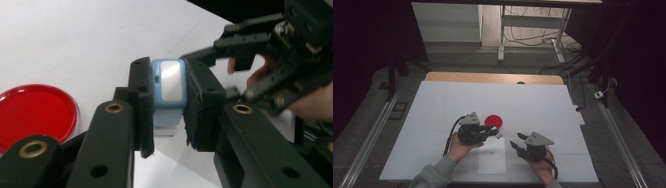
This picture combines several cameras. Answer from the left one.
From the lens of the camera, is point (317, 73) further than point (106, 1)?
No

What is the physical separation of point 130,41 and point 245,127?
27.5 cm

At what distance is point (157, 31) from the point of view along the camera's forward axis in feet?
1.173

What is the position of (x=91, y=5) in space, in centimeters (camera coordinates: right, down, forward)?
(-12.4, -14.7, 35.2)

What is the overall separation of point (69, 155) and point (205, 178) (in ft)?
0.548

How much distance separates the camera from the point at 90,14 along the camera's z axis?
1.099 feet

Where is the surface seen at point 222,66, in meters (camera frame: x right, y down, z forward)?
(0.087, -0.043, 0.345)

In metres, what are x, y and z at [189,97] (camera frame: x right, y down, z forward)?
(0.010, 0.002, 0.099)

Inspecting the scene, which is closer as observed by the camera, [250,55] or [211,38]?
[250,55]

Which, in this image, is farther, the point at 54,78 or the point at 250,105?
the point at 54,78

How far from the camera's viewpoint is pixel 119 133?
0.065 metres

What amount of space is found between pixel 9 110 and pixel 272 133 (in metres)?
0.203

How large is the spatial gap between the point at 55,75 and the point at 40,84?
35 mm

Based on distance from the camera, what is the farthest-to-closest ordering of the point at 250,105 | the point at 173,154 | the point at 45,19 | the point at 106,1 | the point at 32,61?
the point at 106,1 > the point at 45,19 > the point at 32,61 > the point at 173,154 > the point at 250,105

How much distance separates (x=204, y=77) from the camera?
96mm

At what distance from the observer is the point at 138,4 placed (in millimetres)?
400

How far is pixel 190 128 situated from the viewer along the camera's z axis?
96 mm

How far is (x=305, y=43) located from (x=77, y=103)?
0.715 ft

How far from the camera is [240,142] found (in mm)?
67

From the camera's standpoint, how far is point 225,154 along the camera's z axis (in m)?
0.084

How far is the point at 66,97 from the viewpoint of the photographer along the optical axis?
204 millimetres

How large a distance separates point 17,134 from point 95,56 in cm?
13.7

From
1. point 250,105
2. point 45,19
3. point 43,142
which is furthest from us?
point 45,19
